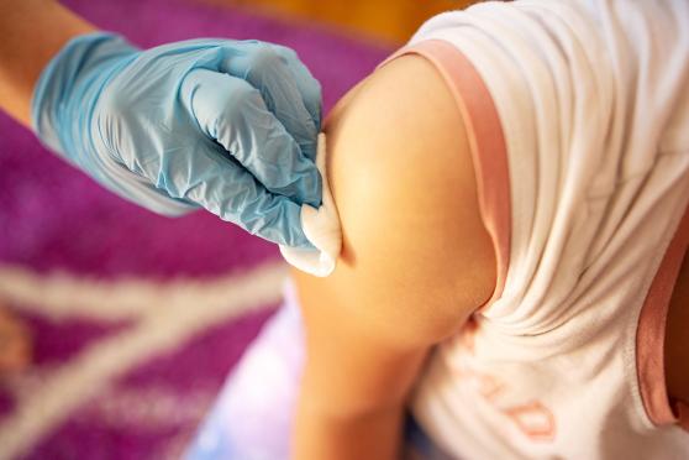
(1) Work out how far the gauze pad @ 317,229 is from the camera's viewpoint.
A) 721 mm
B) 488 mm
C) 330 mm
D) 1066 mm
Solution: B) 488 mm
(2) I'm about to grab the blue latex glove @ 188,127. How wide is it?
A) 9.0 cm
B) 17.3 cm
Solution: A) 9.0 cm
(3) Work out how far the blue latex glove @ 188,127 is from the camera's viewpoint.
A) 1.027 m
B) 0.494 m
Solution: B) 0.494 m
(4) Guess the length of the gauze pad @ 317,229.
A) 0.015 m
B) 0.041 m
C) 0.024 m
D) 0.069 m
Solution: D) 0.069 m
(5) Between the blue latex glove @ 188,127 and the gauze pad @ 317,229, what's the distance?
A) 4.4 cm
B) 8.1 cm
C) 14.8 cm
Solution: B) 8.1 cm
